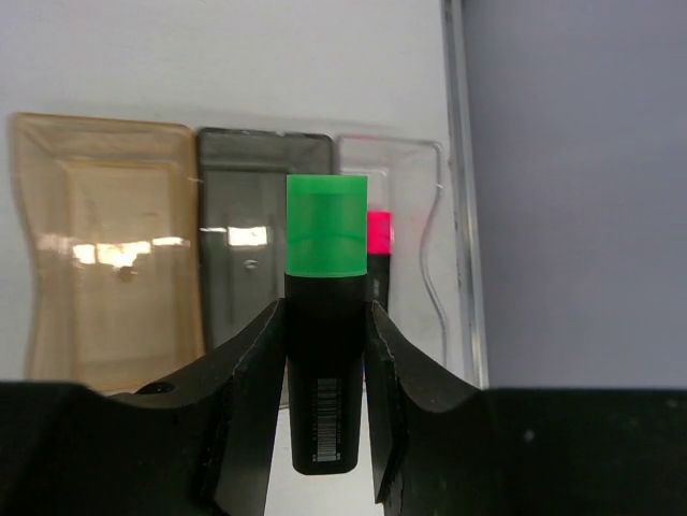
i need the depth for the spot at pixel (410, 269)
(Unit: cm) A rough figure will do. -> Roughly 36 cm.
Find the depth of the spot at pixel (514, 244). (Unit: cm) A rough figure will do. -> Roughly 38 cm from the viewpoint.
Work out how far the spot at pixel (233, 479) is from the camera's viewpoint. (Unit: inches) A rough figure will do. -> 3 in, roughly.
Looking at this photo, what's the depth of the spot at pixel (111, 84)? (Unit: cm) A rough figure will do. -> Close to 27 cm.
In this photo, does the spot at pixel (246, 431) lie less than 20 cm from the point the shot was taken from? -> yes
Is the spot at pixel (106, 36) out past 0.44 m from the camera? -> no
